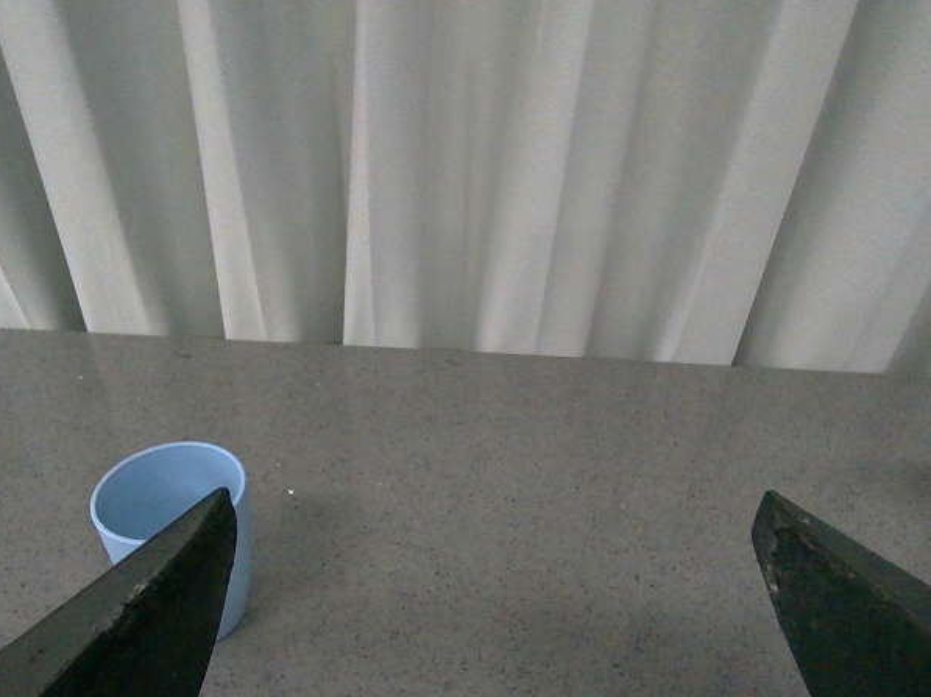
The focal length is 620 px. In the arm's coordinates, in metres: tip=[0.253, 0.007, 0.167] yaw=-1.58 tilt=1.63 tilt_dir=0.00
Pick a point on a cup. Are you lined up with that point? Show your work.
Cup: at (162, 481)
Where the gripper would land if lowered vertically: below the image
Offset right in the image ≈ -0.163 m
Offset up in the image ≈ 0.218 m
Image right, in the arm's axes = (cos(yaw), sin(yaw)) = (cos(-1.58), sin(-1.58)) = (-0.009, -1.000)
Image up, in the arm's axes = (-sin(yaw), cos(yaw)) = (1.000, -0.009)
Move = offset right × image right + offset up × image up = -0.163 × (-0.009, -1.000) + 0.218 × (1.000, -0.009) = (0.219, 0.161) m
Goal = tip + move = (0.253, 0.007) + (0.219, 0.161) = (0.472, 0.168) m
Distance to move = √(0.219² + 0.161²) = 0.272 m
Lined up (within 0.02 m)? 0.272 ≥ 0.02, so no
